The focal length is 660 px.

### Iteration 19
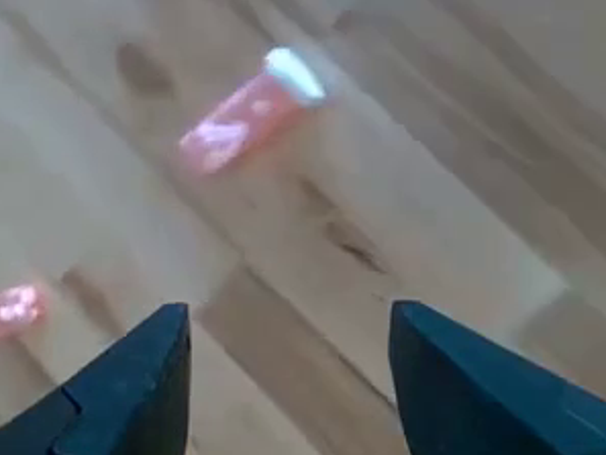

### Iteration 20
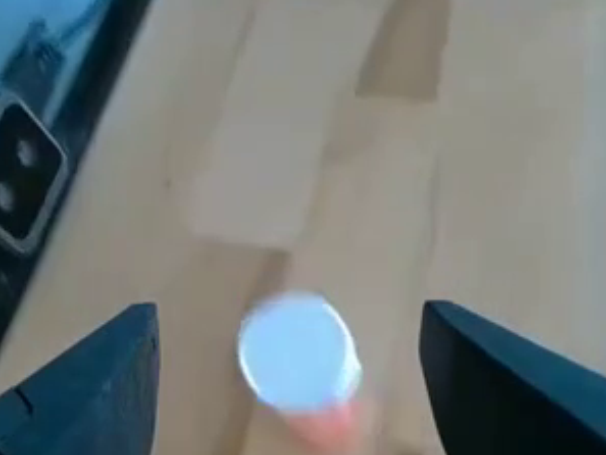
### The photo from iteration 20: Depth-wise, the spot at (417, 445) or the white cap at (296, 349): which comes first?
the white cap at (296, 349)

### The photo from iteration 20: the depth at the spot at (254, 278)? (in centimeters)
around 23.0 centimetres

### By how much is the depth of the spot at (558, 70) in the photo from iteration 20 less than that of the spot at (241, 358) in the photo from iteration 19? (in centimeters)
6.1 centimetres

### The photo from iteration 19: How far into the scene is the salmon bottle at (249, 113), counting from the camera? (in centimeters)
around 30.2 centimetres

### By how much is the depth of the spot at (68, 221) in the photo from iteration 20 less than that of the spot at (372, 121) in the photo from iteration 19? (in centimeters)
4.1 centimetres

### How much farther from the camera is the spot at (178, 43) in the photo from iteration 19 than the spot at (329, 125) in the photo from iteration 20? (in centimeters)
5.1 centimetres

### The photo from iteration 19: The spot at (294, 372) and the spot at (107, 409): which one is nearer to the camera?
the spot at (107, 409)

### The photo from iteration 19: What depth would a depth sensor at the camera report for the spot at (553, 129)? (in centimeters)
around 27.1 centimetres

